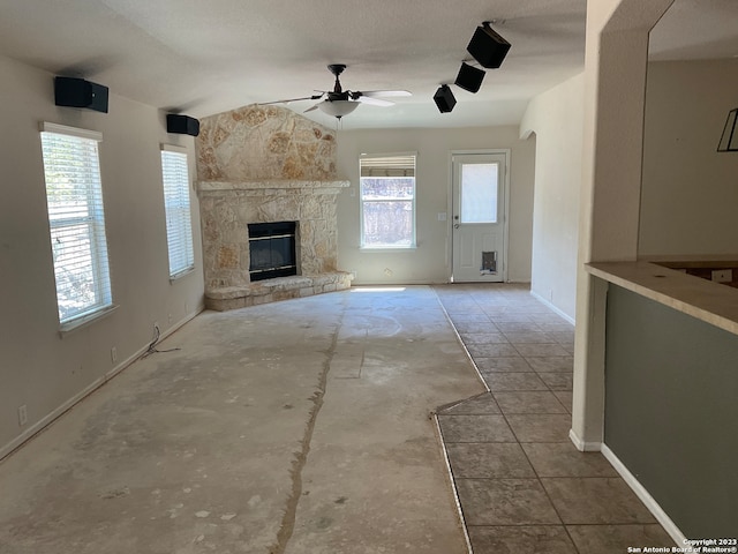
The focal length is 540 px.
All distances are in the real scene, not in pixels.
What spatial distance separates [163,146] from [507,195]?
499 cm

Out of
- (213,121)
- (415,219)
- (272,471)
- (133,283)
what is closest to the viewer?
(272,471)

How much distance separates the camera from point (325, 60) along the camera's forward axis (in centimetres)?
464

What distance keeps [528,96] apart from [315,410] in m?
5.22

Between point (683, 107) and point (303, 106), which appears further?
point (303, 106)

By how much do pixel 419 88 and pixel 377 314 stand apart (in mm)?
2641

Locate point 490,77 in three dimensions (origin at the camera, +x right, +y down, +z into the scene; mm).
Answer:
(1266, -2071, 5617)

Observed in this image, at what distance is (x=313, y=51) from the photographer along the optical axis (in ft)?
14.1

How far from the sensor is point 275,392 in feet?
13.2

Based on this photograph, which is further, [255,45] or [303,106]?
[303,106]

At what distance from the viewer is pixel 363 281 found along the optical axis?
8516mm

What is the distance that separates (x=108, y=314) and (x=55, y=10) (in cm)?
227

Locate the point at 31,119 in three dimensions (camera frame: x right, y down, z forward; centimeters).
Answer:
(-213, -99, 341)

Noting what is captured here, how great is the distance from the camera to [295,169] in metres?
7.83

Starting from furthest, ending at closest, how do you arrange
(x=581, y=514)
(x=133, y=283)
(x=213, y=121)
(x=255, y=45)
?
(x=213, y=121) > (x=133, y=283) > (x=255, y=45) > (x=581, y=514)

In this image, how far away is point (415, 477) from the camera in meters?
2.81

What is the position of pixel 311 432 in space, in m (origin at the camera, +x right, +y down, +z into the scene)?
(-0.35, 0.96, 3.34)

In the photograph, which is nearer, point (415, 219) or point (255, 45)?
point (255, 45)

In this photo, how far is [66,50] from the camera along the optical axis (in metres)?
3.40

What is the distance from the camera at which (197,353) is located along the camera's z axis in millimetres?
5043

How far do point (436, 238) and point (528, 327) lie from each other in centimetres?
301

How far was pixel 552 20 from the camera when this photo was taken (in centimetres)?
357

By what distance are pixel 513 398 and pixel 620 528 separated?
1.46 meters
